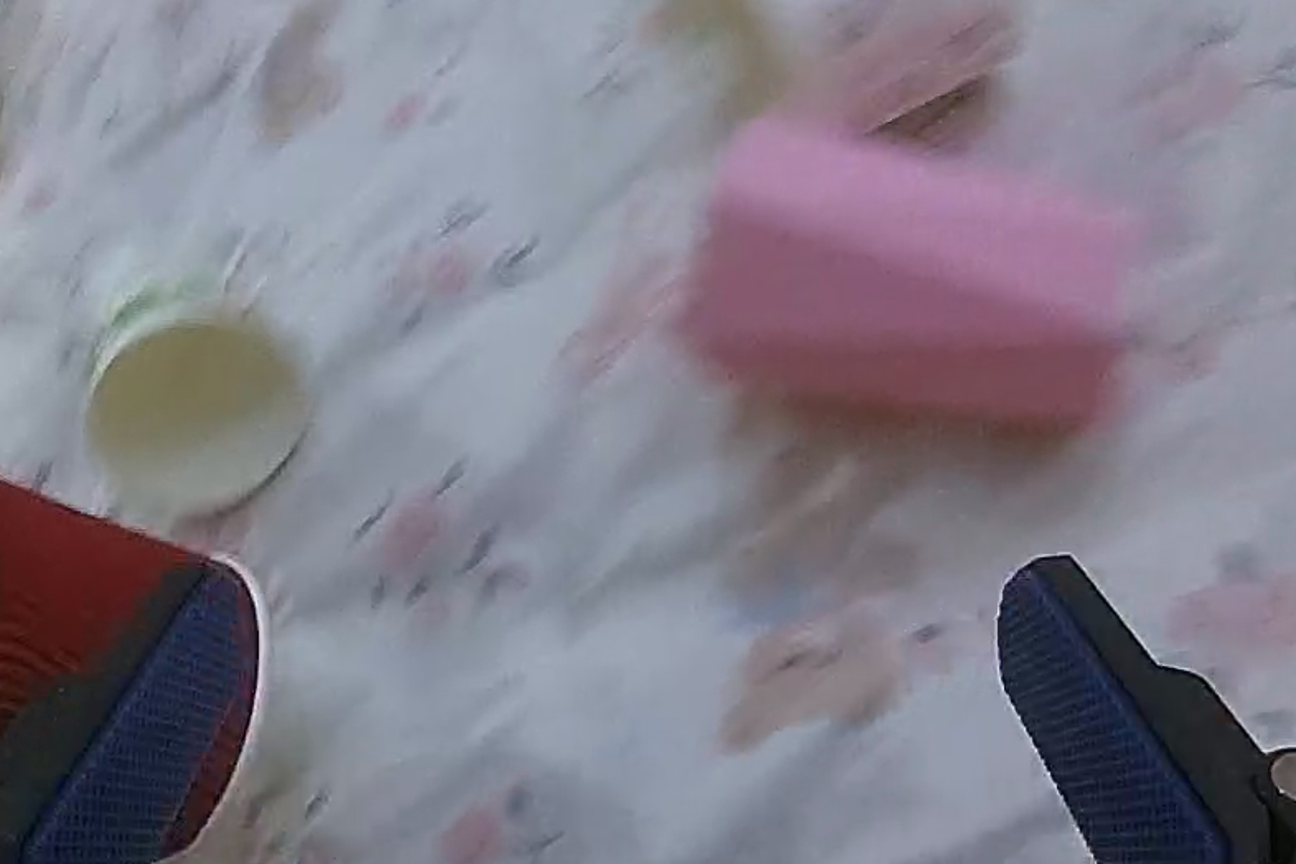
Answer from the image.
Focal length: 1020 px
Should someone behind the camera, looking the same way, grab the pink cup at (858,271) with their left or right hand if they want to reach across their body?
left
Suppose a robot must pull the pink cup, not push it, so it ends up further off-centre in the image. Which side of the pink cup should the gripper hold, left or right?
right
